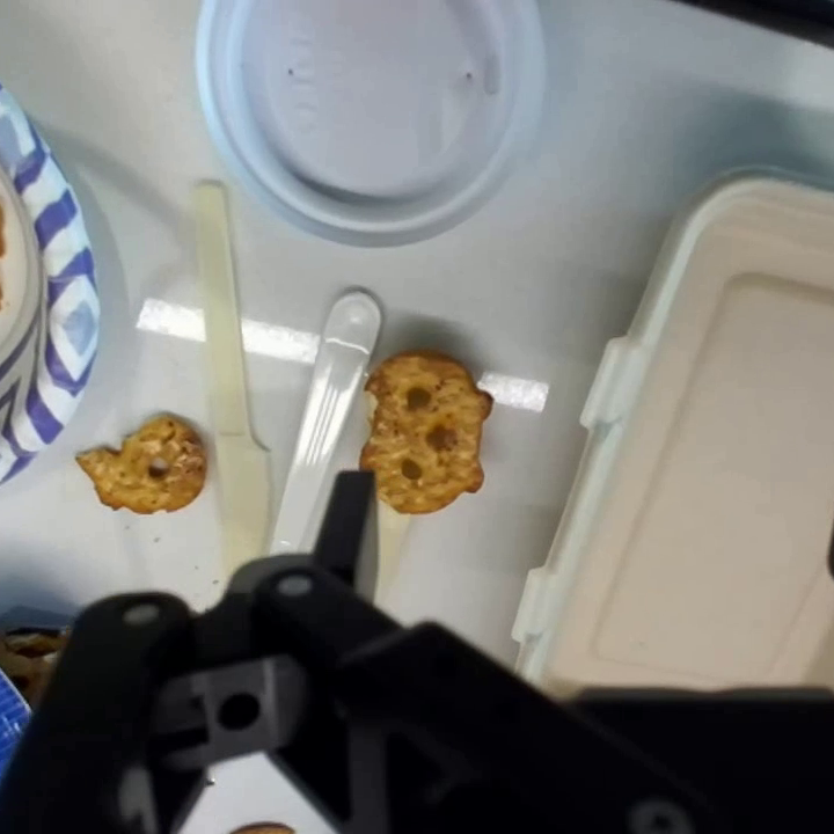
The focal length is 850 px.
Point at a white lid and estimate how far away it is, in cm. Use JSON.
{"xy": [373, 214], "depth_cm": 25.4}
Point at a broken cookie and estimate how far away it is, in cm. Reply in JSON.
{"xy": [147, 467], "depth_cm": 28.7}
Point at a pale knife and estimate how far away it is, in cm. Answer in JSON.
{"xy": [221, 336], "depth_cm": 27.4}
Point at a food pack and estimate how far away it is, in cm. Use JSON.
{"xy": [739, 465], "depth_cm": 30.5}
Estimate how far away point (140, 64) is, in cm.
23.9
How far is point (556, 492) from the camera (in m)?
0.307
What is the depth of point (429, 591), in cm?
32.2
